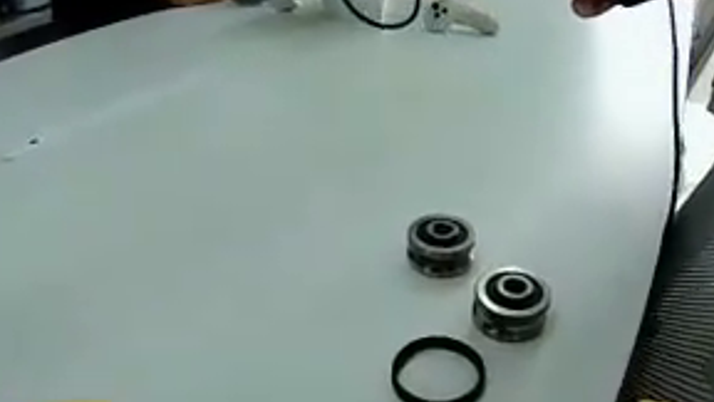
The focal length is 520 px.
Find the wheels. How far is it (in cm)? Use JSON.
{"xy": [442, 244], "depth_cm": 30.6}
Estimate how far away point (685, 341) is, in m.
0.245
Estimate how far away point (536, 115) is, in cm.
52.7
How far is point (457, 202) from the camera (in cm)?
37.9
